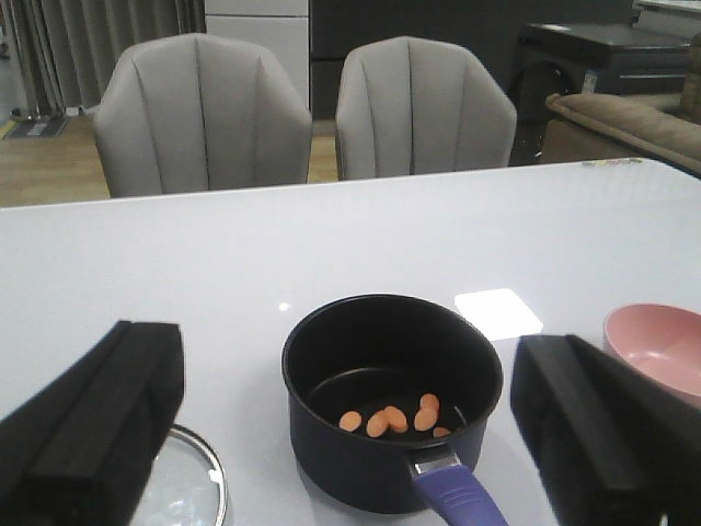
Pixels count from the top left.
<question>Is it point (370,420) or point (553,217) that's closer to the camera?</question>
<answer>Point (370,420).</answer>
<question>I'd like to know which is nearer the camera: point (115,464) or point (205,176).</question>
<answer>Point (115,464).</answer>
<question>Does point (186,56) or point (623,444) sit farther from the camera?</question>
<answer>Point (186,56).</answer>
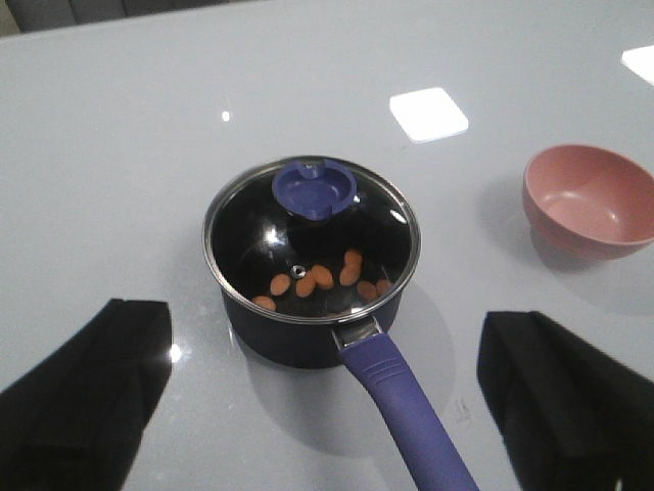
<question>Is it point (290,36) or point (15,272) that's closer to the camera?</question>
<answer>Point (15,272).</answer>
<question>I'd like to know which is nearer the camera: point (353,370) or point (150,321).</question>
<answer>Point (150,321).</answer>
<question>Does point (484,377) or point (600,35) sit farther from the camera?</question>
<answer>Point (600,35).</answer>
